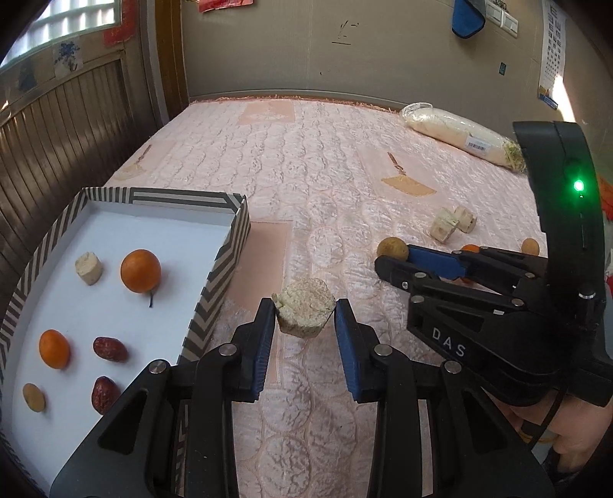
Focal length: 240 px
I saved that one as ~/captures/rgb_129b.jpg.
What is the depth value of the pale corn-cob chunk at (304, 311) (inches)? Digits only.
4.4

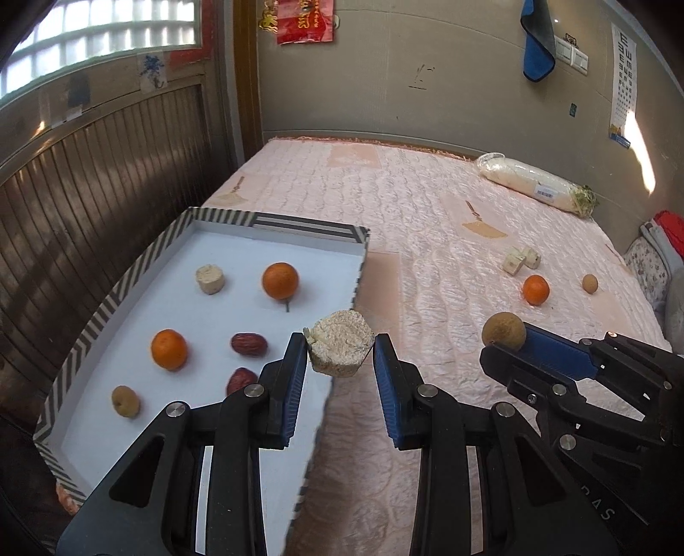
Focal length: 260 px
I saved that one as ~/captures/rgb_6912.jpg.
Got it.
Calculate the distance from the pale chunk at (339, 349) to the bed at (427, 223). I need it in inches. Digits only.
10.9

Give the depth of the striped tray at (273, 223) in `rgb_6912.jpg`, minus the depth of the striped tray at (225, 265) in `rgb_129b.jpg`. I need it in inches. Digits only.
4.9

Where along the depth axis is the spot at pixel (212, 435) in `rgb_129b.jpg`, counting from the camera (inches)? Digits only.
1.7

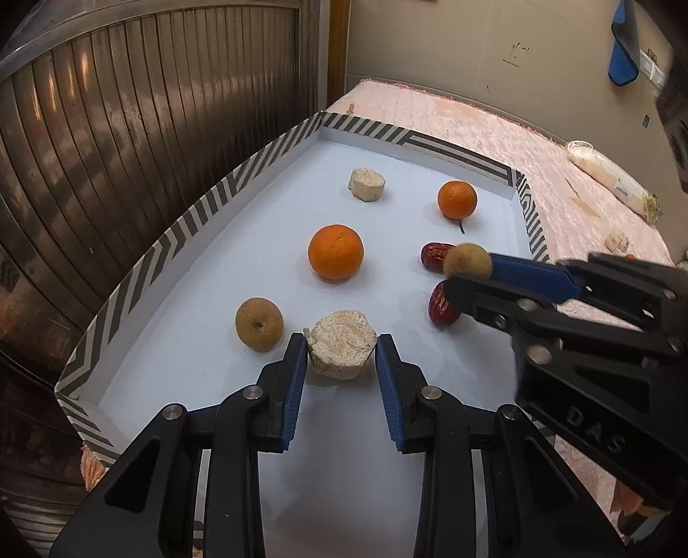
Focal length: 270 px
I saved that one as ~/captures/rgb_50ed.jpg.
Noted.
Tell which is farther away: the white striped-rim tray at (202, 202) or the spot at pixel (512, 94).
spot at pixel (512, 94)

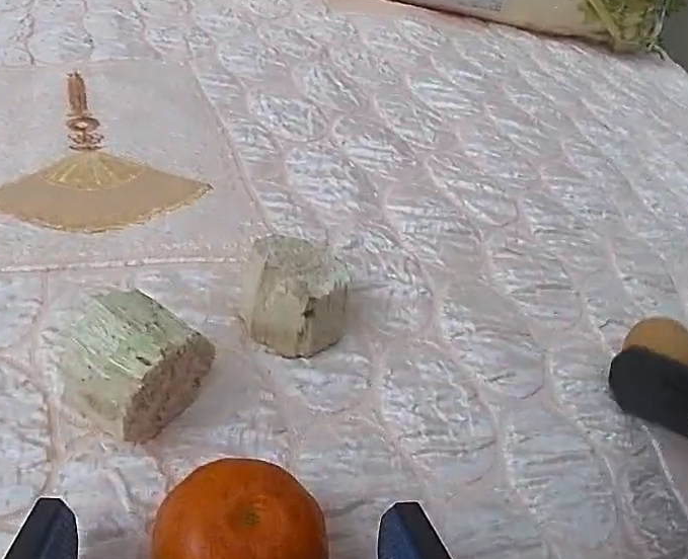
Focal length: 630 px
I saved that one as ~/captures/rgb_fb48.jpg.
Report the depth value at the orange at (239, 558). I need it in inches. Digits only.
3.9

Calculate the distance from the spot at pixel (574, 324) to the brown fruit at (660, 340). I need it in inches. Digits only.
1.3

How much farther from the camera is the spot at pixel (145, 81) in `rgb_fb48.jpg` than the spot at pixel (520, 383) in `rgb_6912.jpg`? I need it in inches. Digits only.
6.3

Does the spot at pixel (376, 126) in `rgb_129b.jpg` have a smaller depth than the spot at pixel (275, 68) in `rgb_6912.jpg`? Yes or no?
yes

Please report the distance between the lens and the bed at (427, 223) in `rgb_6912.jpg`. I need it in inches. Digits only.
13.3

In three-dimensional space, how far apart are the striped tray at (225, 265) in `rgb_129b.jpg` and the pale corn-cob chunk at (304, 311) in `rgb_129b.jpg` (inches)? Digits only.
2.6

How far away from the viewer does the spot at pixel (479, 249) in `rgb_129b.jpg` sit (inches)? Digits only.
5.8

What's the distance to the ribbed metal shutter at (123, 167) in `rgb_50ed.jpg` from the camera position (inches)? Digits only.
7.6

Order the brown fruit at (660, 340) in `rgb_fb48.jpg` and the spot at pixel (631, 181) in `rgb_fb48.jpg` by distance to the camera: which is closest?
brown fruit at (660, 340) in `rgb_fb48.jpg`

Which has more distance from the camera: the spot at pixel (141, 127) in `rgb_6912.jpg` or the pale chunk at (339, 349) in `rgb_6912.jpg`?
spot at pixel (141, 127) in `rgb_6912.jpg`

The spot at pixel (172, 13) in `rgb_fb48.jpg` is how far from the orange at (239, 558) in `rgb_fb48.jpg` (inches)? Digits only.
11.2

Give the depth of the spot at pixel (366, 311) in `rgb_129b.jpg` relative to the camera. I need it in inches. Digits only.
6.2

